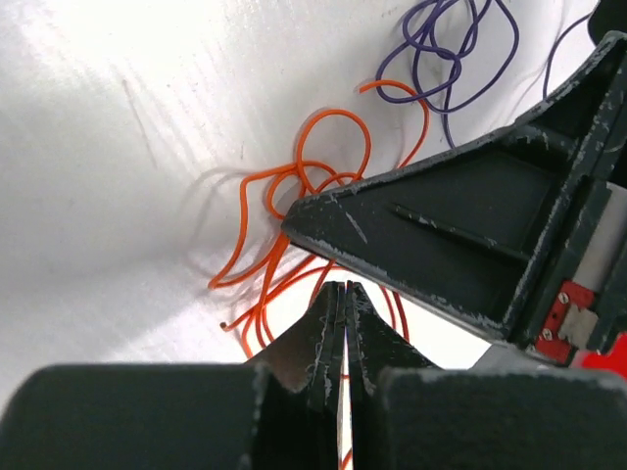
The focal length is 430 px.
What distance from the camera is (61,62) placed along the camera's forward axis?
0.101 meters

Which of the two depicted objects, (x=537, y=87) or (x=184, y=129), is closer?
(x=184, y=129)

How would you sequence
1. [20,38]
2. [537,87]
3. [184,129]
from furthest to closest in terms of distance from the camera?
[537,87] > [184,129] > [20,38]

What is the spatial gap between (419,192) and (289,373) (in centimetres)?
8.3

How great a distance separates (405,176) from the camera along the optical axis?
0.451 ft

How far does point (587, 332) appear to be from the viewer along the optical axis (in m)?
0.098

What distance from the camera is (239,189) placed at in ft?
0.461

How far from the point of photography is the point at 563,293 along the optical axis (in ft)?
0.334

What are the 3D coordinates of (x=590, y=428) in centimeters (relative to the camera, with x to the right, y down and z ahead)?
(2.0, 1.4, 2.9)

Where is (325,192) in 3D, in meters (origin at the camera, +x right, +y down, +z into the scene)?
(0.004, -0.014, 0.145)

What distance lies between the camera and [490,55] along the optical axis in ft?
0.620

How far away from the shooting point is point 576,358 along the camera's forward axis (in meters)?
0.100

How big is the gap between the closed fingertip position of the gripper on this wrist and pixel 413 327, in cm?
11.1

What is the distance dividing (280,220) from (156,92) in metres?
0.059

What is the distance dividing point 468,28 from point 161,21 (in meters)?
0.126

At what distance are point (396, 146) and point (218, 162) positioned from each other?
0.254 ft

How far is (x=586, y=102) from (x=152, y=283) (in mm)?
144

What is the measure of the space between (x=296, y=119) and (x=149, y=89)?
0.154ft

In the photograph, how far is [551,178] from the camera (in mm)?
125

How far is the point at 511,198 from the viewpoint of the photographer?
12.7cm

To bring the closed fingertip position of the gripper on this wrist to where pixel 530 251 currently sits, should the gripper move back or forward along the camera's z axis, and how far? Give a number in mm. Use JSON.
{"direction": "back", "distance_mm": 33}

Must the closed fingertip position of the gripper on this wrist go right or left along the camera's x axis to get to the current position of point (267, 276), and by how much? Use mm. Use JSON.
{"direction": "left", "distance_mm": 28}

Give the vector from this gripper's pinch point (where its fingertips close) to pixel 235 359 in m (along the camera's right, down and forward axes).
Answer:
(-0.042, 0.029, 0.021)

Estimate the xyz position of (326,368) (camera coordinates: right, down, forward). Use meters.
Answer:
(0.002, 0.024, 0.076)

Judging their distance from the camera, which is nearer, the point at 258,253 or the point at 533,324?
the point at 533,324

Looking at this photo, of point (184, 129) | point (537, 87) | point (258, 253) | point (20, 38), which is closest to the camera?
point (20, 38)
